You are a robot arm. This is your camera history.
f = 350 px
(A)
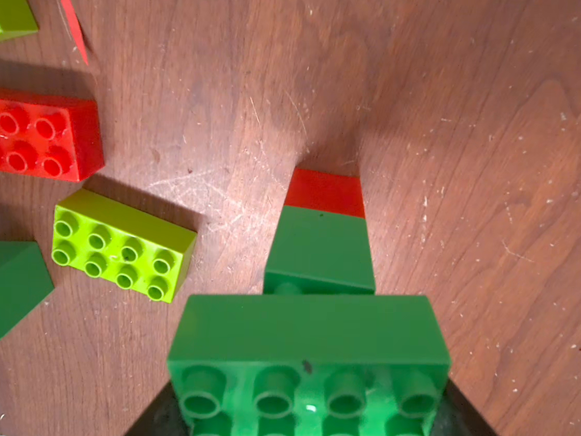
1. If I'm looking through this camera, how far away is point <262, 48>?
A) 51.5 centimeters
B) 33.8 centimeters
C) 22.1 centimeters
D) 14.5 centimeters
D)
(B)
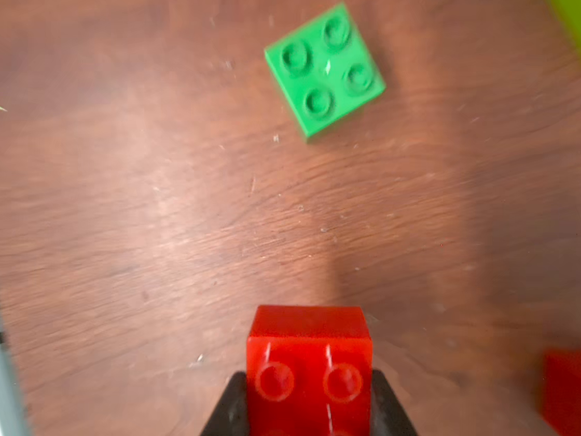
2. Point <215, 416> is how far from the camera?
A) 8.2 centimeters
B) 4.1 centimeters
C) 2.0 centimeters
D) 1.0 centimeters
A)
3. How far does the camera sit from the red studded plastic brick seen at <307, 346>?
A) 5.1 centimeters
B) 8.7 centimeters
B)
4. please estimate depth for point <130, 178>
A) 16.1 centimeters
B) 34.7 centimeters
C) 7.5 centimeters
A)
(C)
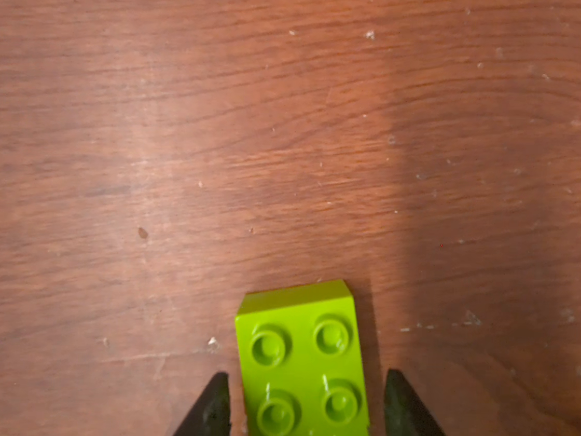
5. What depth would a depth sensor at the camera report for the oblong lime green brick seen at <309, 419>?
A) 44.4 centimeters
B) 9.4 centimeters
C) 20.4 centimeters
B)
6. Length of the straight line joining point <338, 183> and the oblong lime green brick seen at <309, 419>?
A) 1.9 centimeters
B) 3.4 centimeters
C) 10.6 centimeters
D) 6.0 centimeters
D)
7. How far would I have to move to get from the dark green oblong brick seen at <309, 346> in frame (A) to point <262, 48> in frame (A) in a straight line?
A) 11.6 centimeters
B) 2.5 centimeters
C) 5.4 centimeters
A)
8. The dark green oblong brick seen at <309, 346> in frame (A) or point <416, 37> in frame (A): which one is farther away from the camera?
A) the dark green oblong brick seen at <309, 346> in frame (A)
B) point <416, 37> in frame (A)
B)
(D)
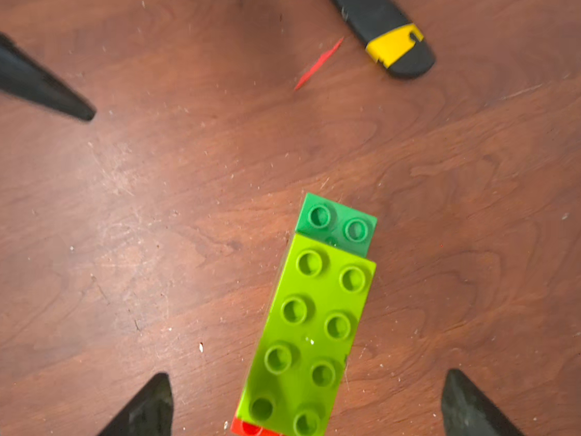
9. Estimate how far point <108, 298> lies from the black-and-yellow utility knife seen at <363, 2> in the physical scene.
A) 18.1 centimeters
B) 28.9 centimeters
B)
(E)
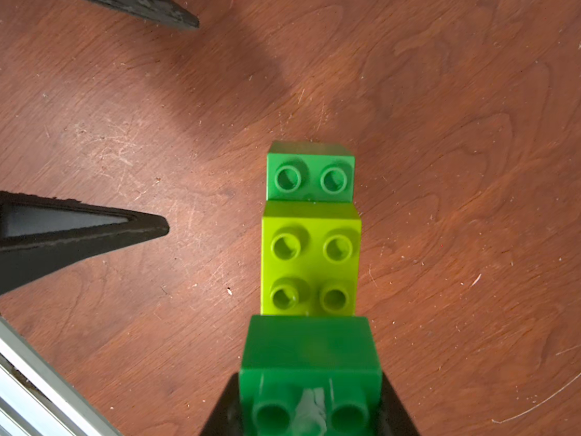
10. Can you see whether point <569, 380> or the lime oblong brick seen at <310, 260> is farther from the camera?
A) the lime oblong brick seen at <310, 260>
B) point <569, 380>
B)
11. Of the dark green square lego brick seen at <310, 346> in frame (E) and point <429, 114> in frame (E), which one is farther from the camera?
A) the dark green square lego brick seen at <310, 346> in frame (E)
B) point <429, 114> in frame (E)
B)
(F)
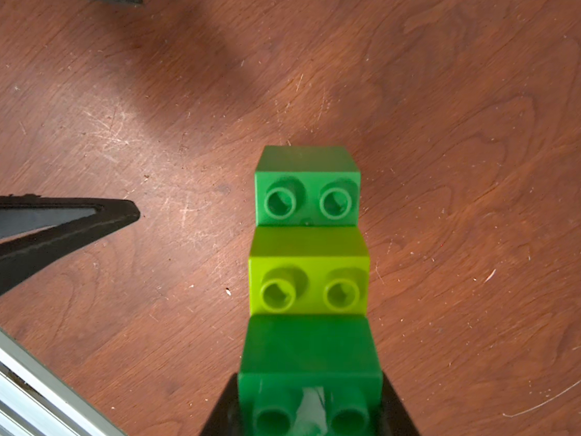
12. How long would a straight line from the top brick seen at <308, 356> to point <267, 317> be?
1.6 centimeters
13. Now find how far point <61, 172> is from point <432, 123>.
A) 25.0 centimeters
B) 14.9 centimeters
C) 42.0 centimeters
A)
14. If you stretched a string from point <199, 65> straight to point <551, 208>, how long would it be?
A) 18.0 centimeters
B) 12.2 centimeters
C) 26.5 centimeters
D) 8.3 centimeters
C)
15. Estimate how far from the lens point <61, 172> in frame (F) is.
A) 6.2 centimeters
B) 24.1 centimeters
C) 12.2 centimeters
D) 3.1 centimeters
B)
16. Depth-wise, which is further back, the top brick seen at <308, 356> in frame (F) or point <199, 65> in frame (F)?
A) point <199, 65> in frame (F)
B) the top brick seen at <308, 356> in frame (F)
A)
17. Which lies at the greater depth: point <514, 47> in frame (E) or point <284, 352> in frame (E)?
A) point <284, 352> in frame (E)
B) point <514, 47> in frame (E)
B)
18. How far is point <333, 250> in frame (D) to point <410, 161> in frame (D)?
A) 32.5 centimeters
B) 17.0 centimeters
B)
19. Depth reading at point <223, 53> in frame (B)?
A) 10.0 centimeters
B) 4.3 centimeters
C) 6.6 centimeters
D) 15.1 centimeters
D)
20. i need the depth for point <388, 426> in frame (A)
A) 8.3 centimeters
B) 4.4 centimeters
A)
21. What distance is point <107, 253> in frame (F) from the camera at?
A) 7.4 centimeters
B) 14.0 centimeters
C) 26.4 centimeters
C)
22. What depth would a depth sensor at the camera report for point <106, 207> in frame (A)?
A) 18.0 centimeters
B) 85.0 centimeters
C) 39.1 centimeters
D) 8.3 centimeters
A)
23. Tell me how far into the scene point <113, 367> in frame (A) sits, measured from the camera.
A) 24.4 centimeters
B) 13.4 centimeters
A)
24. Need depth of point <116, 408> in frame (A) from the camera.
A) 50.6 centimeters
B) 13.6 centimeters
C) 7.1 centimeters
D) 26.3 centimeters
D)
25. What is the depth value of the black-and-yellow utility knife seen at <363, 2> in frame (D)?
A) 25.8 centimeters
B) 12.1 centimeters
A)
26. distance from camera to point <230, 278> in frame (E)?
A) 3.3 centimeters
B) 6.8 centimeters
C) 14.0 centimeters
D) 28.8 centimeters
D)
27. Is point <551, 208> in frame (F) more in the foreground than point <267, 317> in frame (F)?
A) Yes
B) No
B)
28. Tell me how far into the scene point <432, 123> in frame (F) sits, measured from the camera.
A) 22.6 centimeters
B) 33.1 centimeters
A)
